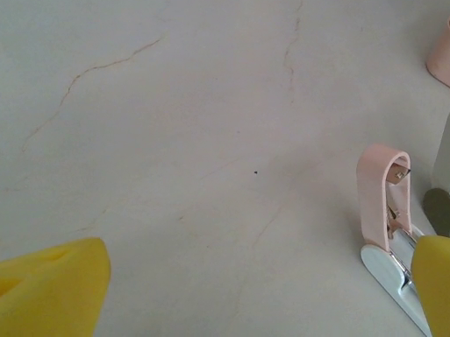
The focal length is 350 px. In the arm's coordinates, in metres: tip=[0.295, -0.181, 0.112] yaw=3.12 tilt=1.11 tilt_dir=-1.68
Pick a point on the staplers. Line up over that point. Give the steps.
Staplers: at (385, 197)
Where the gripper would land: (230, 314)
Offset right in the image ≈ 0.066 m
Offset up in the image ≈ 0.041 m
Image right, in the arm's axes = (cos(yaw), sin(yaw)) = (cos(3.12), sin(3.12)) = (-1.000, 0.022)
Image up, in the arm's axes = (-sin(yaw), cos(yaw)) = (-0.022, -1.000)
Move = offset right × image right + offset up × image up = 0.066 × (-1.000, 0.022) + 0.041 × (-0.022, -1.000) = (-0.067, -0.040) m
Goal = tip + move = (0.295, -0.181) + (-0.067, -0.040) = (0.228, -0.221) m
Length of the move = √((-0.067)² + (-0.040)²) = 0.078 m
Lined up already (within 0.02 m)? 0.078 ≥ 0.02, so no
